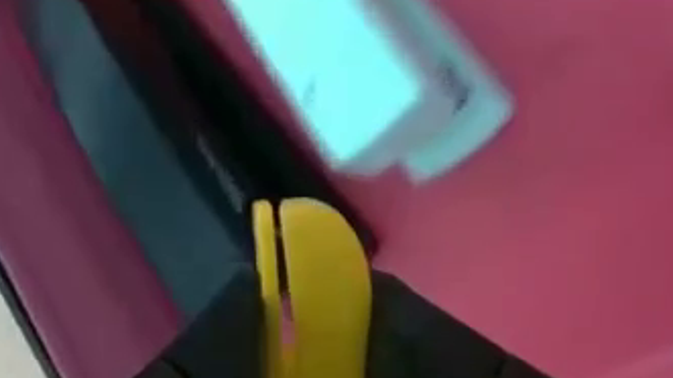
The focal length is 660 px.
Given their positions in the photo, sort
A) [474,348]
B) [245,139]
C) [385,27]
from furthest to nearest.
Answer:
[245,139]
[385,27]
[474,348]

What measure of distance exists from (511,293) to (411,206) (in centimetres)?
3.7

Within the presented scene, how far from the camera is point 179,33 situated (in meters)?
0.210

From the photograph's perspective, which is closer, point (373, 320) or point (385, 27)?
point (373, 320)

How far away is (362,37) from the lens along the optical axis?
0.146 meters

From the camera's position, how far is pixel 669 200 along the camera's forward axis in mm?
174

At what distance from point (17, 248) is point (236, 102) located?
8.2 centimetres

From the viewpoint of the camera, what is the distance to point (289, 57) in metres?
0.154

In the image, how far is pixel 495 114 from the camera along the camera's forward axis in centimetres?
17.9

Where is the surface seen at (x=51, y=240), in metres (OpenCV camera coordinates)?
(-0.090, 0.017, 0.199)

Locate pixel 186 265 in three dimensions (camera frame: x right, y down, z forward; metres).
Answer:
(-0.040, 0.020, 0.172)

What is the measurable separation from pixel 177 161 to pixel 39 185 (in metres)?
0.064

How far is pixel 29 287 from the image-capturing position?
19.1 cm

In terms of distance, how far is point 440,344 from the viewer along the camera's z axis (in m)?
0.081

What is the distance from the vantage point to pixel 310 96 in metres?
0.153

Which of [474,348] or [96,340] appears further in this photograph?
[96,340]

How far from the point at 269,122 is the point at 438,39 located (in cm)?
6.2

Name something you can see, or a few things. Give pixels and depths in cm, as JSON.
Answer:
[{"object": "small yellow stapler", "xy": [310, 332], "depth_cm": 9.2}, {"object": "pale stapler", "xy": [322, 21], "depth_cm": 15.0}]
